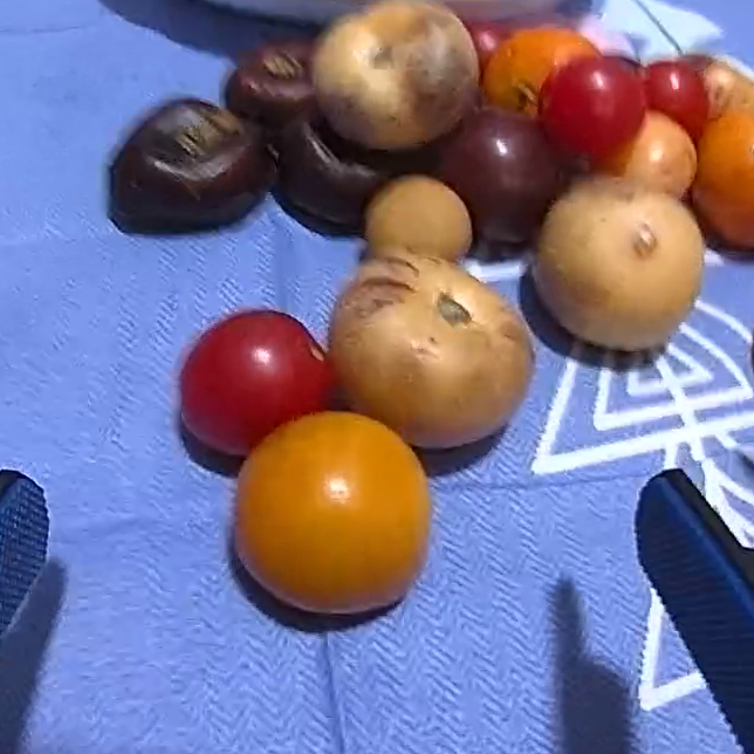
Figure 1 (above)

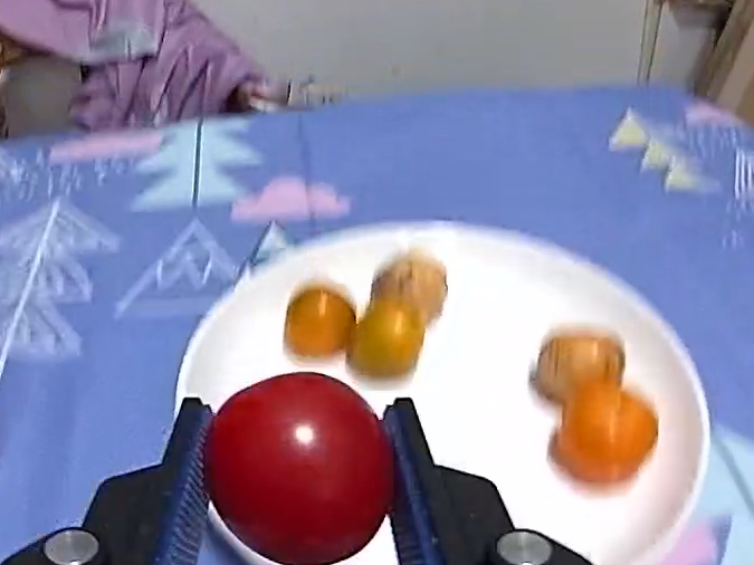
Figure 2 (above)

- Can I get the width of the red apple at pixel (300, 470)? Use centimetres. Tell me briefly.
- The estimated width of the red apple at pixel (300, 470) is 3.0 cm.
